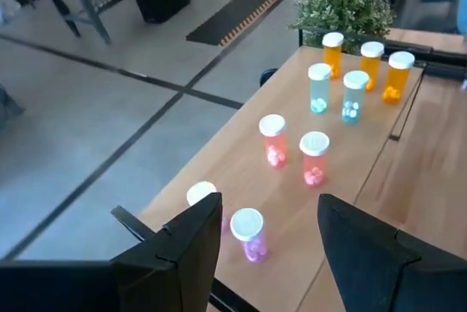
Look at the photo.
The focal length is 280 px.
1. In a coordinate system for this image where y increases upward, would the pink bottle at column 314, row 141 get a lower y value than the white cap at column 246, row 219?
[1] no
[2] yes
1
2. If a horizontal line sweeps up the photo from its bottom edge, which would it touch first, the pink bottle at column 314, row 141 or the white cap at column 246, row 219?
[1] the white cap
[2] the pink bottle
1
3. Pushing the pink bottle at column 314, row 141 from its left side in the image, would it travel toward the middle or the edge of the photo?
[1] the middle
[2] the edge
2
